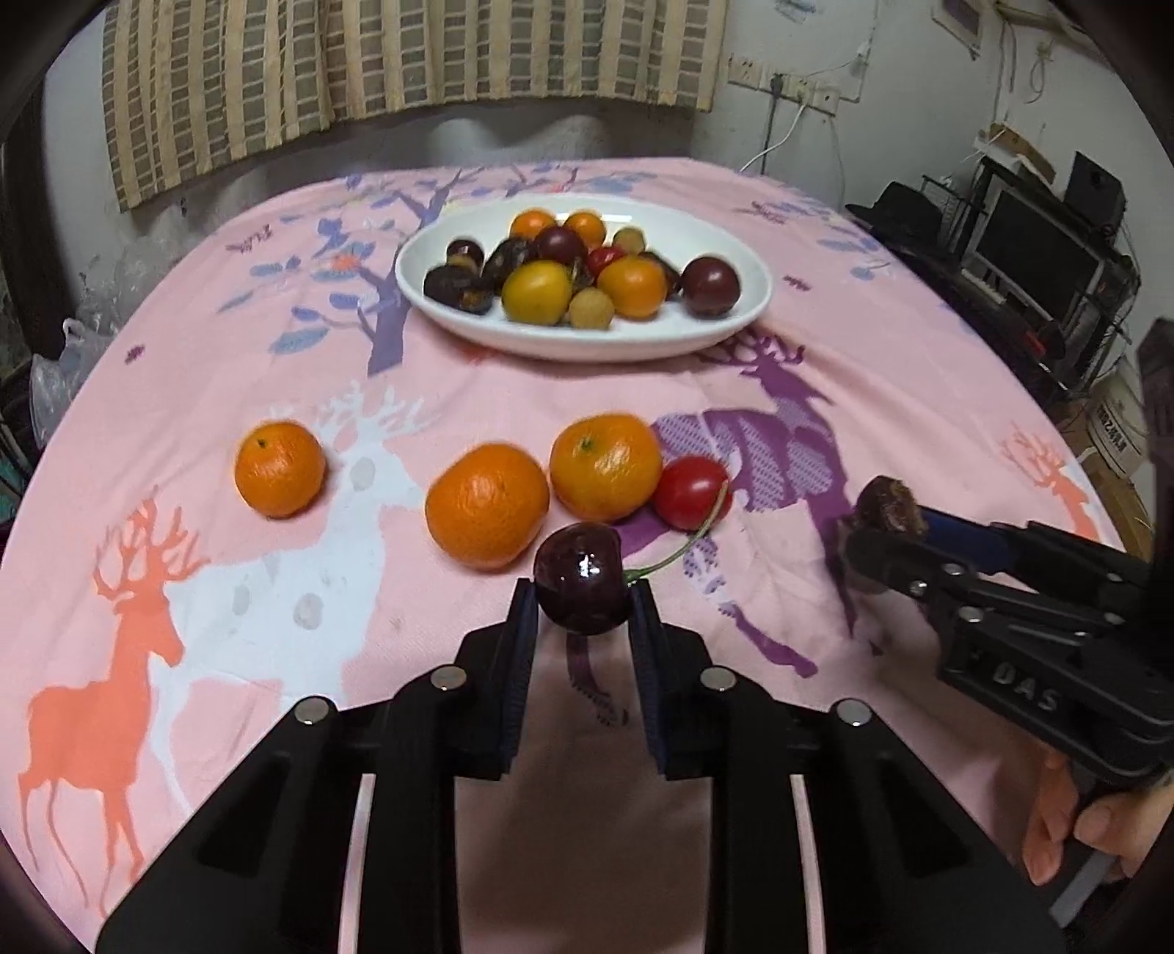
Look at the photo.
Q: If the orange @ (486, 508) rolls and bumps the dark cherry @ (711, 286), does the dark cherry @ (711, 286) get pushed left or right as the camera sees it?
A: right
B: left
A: A
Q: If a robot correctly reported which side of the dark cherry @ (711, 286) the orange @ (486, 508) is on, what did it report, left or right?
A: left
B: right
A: A
